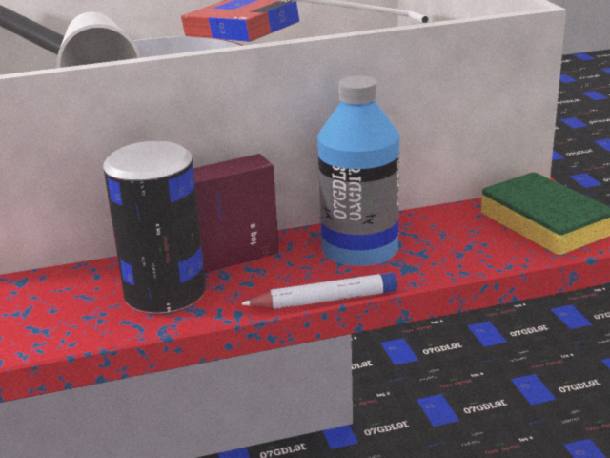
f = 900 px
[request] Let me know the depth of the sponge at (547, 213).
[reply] 76.5 cm
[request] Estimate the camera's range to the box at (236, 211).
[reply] 73.7 cm
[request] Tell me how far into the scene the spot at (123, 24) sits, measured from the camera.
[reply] 107.8 cm
